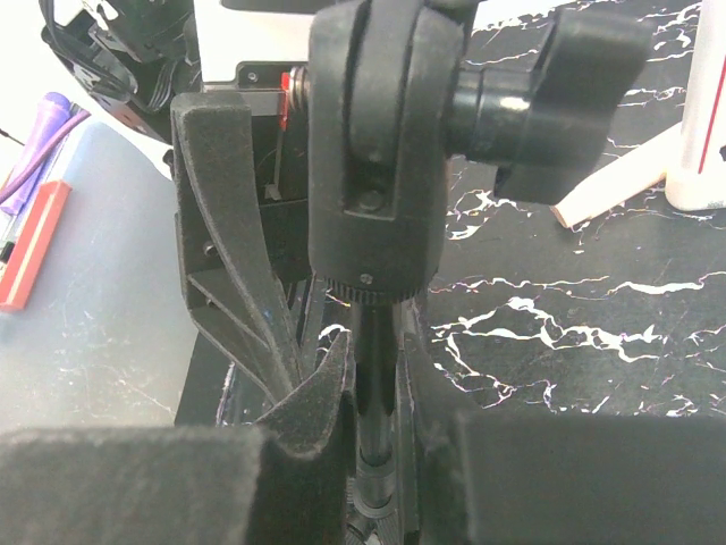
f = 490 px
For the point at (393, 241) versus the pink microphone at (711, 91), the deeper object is the pink microphone at (711, 91).
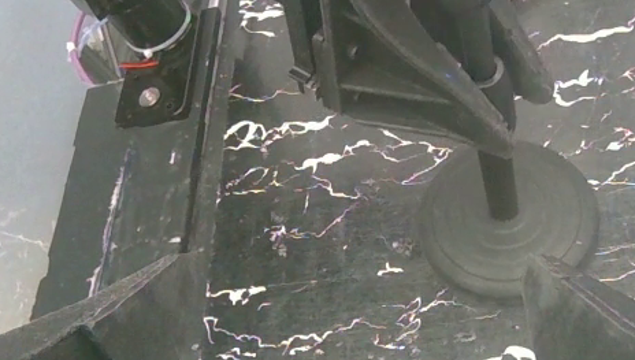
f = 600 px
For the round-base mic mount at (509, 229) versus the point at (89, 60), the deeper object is the point at (89, 60).
